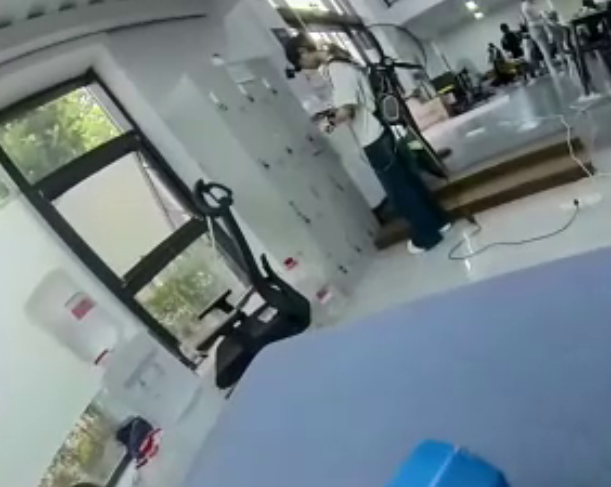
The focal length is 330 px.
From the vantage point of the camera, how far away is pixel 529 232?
1.62 meters

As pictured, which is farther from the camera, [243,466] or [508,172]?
[508,172]

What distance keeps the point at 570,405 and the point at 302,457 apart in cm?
20.1

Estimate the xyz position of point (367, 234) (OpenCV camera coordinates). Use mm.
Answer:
(507, -84, 2805)

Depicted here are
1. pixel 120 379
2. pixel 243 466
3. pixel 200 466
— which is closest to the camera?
pixel 243 466

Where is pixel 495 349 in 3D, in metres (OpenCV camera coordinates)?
(0.126, 0.066, 0.187)

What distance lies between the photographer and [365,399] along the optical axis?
0.23m

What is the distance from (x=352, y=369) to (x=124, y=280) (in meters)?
2.24

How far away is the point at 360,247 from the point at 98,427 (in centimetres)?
225.6

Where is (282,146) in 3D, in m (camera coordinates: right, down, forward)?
(-0.170, -0.691, 2.484)

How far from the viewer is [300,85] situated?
297.7 centimetres

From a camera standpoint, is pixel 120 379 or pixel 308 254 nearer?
pixel 120 379

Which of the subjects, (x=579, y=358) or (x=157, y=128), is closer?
(x=579, y=358)

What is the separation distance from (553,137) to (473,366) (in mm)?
2753

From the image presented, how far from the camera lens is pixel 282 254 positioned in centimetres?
248.7

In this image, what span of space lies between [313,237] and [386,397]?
2.15 metres

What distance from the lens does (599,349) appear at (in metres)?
0.13

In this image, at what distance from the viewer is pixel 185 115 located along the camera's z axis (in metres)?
2.34

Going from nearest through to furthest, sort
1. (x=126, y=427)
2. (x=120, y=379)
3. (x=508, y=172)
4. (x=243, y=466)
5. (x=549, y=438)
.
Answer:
(x=549, y=438) → (x=243, y=466) → (x=120, y=379) → (x=126, y=427) → (x=508, y=172)

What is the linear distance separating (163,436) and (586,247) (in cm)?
217.9

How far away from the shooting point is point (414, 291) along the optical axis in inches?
73.79

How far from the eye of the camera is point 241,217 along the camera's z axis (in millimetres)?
2540

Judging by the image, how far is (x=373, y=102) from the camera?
2.03 meters
